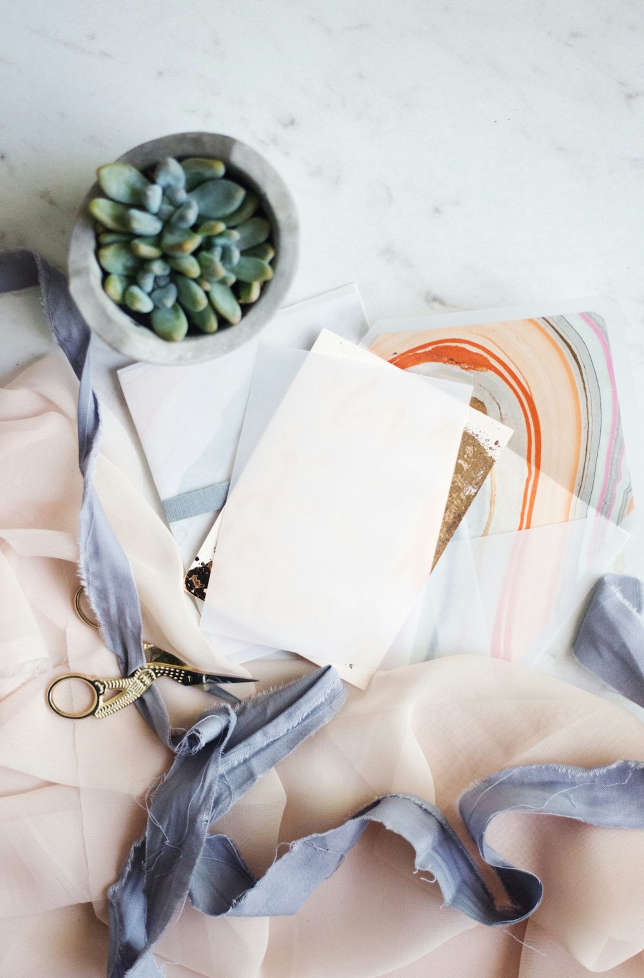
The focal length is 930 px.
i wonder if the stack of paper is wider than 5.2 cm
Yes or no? Yes
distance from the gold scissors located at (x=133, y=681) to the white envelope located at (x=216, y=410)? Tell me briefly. About 15.7 cm, straight-line.
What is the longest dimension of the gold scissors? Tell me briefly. Best guess, 11.2 cm.
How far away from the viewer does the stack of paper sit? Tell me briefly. Maybe 53.1 cm.
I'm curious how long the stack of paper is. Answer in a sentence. It comes to about 17.2 cm.
